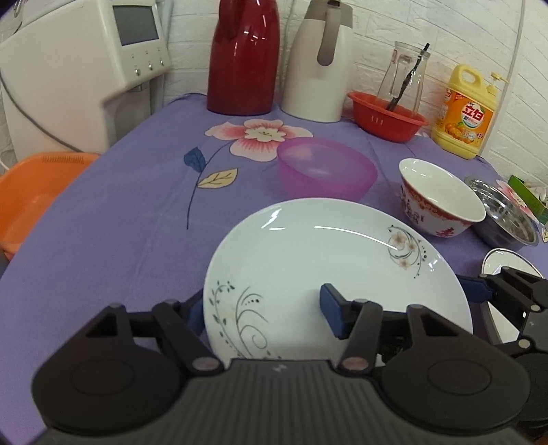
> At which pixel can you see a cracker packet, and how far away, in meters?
I can't see the cracker packet here.
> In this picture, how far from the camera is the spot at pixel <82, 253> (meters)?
roughly 0.158 m
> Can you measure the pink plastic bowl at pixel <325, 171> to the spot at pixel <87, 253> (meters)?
roughly 0.253 m
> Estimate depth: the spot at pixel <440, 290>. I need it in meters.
roughly 0.157 m
